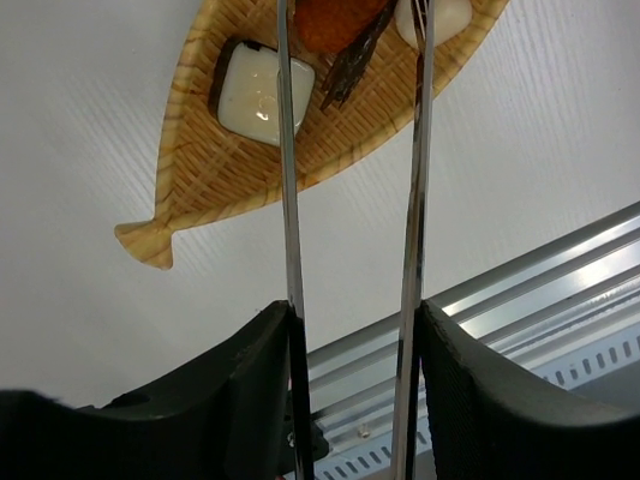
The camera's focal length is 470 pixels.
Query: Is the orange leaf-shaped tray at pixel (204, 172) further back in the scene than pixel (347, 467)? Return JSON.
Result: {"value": false}
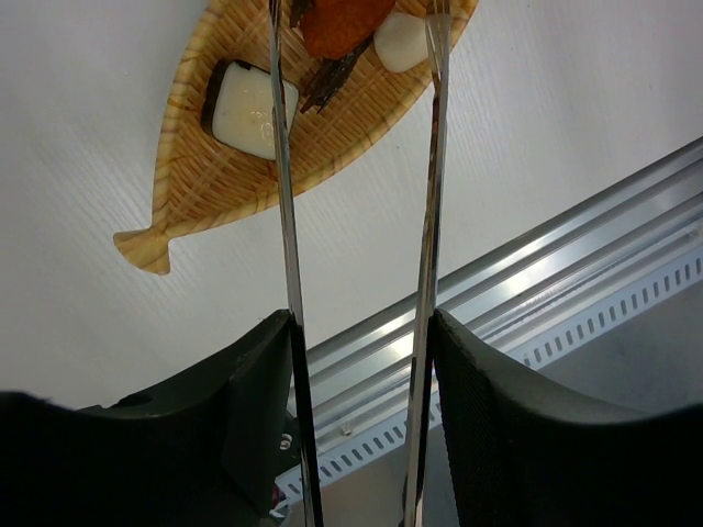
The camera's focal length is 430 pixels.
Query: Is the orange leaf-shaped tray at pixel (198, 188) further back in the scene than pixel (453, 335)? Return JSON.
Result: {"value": true}
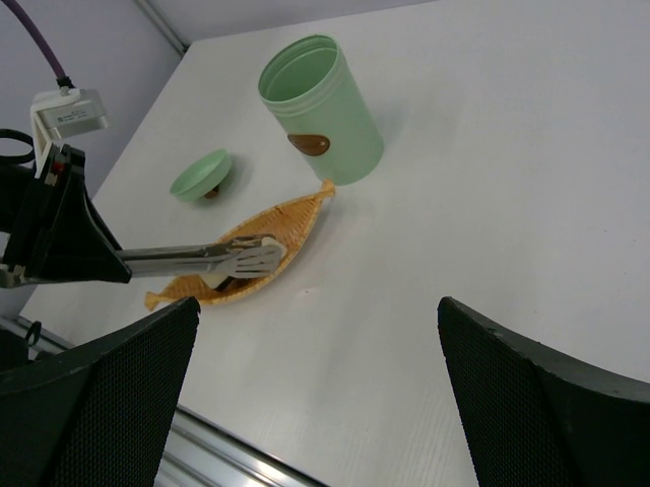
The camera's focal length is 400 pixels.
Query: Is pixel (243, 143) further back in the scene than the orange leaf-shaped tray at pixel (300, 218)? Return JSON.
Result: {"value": true}
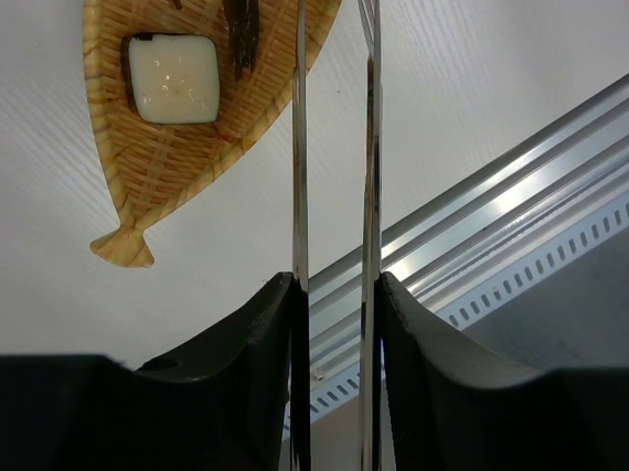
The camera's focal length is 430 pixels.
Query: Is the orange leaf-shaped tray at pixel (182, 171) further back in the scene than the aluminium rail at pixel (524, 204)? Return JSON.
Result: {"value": false}
